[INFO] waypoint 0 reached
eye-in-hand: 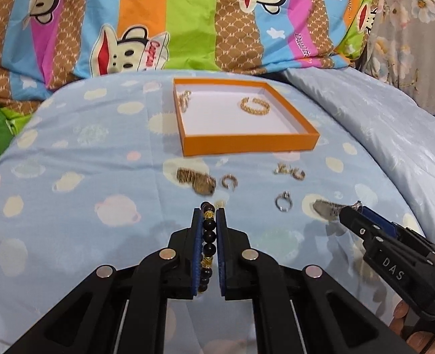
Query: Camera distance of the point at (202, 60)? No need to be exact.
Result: Roughly 48 cm.
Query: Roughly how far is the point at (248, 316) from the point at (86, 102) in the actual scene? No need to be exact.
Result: Looks like 42 cm.
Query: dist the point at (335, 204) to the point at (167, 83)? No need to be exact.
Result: I'd say 39 cm.
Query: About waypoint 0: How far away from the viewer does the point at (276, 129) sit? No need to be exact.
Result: It's about 34 cm away.
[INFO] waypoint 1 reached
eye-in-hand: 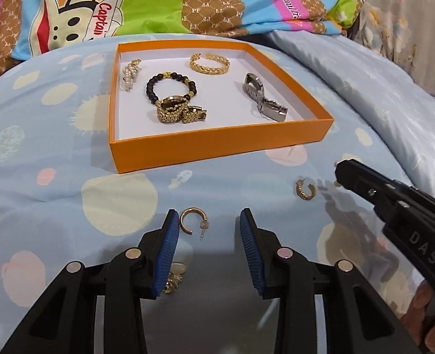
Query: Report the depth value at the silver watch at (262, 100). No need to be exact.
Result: Maybe 22 cm.
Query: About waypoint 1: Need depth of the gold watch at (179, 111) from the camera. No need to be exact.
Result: About 18 cm from the camera.
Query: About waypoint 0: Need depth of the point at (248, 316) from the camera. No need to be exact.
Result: Somewhere near 14 cm.
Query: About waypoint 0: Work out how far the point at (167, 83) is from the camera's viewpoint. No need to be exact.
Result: 41 cm, roughly.
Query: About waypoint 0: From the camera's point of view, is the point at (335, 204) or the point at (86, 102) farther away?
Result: The point at (86, 102) sits farther back.
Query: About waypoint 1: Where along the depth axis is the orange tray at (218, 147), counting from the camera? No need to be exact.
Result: I'd estimate 15 cm.
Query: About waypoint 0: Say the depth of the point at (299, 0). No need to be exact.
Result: About 51 cm.
